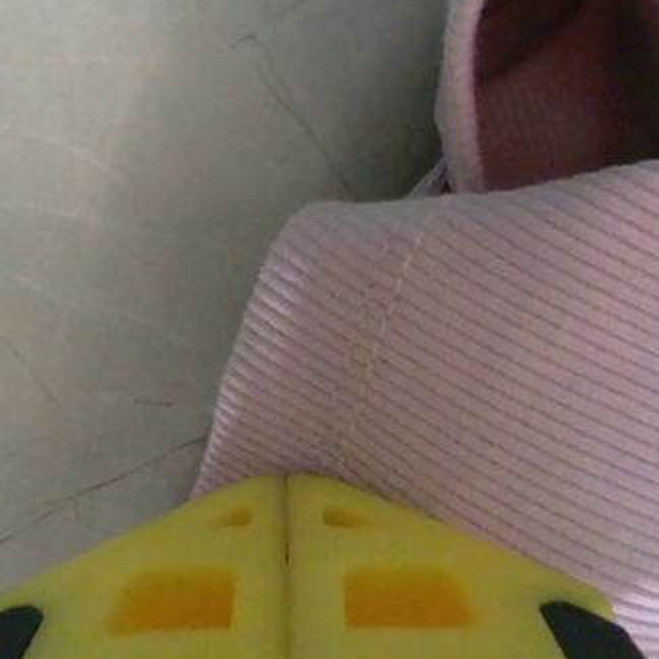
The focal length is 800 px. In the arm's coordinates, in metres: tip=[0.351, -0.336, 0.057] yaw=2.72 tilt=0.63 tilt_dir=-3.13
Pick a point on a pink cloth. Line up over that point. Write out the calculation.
Pink cloth: at (619, 338)
Where the gripper would land: (163, 415)
Error right in the image ≈ 0.023 m
Error up in the image ≈ 0.025 m
Image right, in the arm's axes = (cos(yaw), sin(yaw)) = (cos(2.72), sin(2.72)) = (-0.912, 0.409)
Image up, in the arm's axes = (-sin(yaw), cos(yaw)) = (-0.409, -0.912)
Move = error right × image right + error up × image up = 0.023 × (-0.912, 0.409) + 0.025 × (-0.409, -0.912) = (-0.031, -0.013) m
New position = tip + move = (0.351, -0.336) + (-0.031, -0.013) = (0.320, -0.349) m
Length of the move = √((-0.031)² + (-0.013)²) = 0.034 m
Lined up already (within 0.02 m)? 0.034 ≥ 0.02, so no
